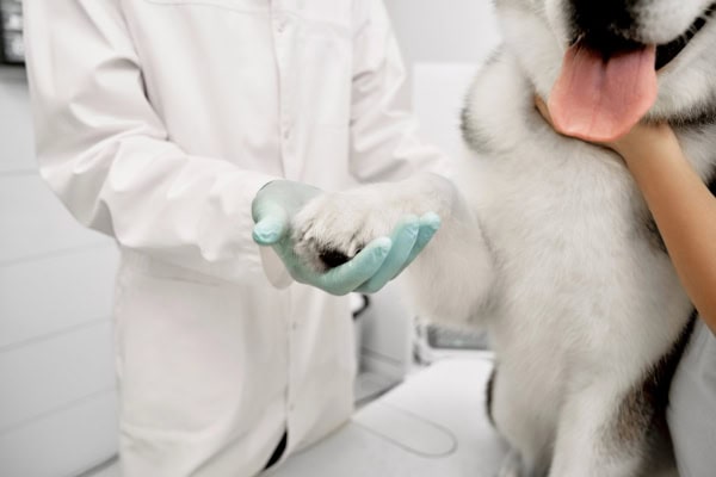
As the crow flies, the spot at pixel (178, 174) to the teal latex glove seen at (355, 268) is 26.5 cm.
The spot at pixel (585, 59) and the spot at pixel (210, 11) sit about 45.1 cm from each other.
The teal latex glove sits 76.4 cm from the camera.
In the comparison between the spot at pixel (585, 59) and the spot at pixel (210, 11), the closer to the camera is the spot at pixel (585, 59).
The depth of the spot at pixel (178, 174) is 91.6 cm.
